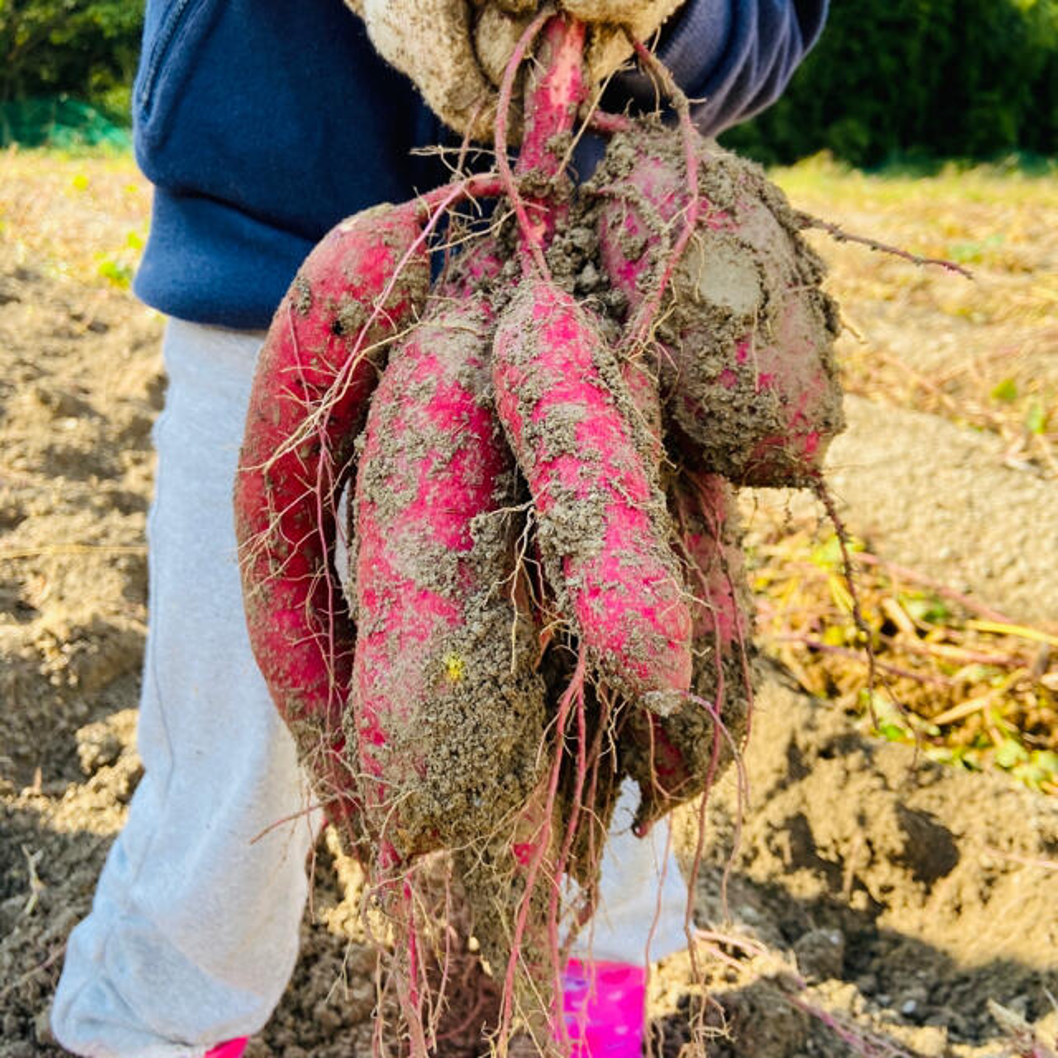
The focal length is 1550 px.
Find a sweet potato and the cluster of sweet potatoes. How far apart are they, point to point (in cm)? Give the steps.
Sweet potato: pixel (314, 463), depth ≈ 53.7 cm
Cluster of sweet potatoes: pixel (526, 495), depth ≈ 50.4 cm
Offset across the image ≈ 7.4 cm
Depth offset = 53.7 - 50.4 = 3.3 cm
Straight-line distance = sqrt(offset across the image^2 + depth offset^2) = sqrt(7.4^2 + 3.3^2) = 8.1 cm
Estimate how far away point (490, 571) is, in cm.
48.5
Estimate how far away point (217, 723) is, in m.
0.63
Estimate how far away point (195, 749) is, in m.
0.63
